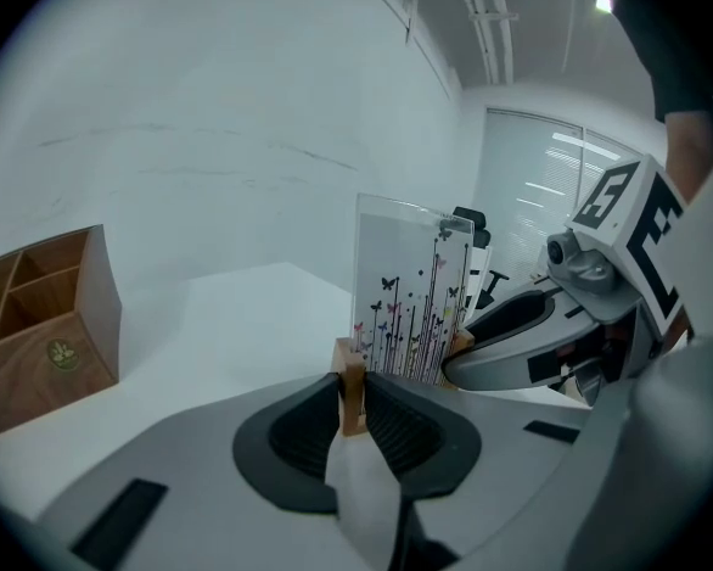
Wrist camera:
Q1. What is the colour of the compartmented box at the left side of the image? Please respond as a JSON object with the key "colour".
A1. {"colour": "brown"}

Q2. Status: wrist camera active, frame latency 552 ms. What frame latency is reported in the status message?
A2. The reported frame latency is 552 ms.

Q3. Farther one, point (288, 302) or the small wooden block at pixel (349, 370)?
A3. point (288, 302)

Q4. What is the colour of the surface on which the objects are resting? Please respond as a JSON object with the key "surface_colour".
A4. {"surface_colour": "white"}

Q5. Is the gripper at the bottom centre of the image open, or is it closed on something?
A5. The gripper is closed on a piece of light wood.

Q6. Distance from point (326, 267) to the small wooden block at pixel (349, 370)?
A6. about 70.9 cm

